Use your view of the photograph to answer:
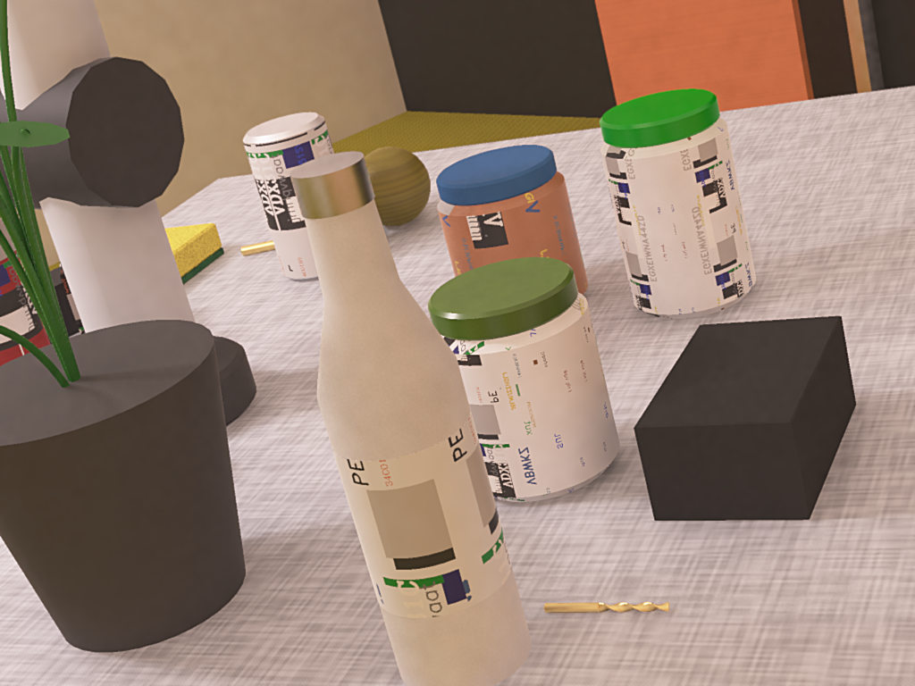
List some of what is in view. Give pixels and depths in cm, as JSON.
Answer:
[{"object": "jar", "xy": [507, 210], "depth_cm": 102.7}]

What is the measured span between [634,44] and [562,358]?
114.07 inches

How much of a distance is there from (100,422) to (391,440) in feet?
0.531

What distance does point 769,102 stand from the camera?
3533mm

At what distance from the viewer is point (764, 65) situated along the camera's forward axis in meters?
3.502

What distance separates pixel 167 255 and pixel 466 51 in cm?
411.8

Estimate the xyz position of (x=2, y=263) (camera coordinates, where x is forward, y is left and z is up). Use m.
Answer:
(1.127, 0.322, 0.057)

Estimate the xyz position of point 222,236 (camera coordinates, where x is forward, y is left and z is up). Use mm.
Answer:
(1456, 215, 98)

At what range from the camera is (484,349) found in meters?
0.792

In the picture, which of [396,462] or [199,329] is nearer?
[396,462]

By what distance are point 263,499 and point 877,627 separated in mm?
384

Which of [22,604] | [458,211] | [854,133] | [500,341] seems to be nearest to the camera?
[500,341]

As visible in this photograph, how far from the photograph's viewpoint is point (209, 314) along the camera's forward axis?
125.0 cm

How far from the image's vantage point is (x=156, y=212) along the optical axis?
3.305ft

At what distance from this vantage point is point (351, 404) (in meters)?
0.633

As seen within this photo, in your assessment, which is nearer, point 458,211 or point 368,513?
point 368,513

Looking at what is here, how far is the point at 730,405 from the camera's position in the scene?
0.753 m

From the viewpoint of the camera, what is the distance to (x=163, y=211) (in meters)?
4.873
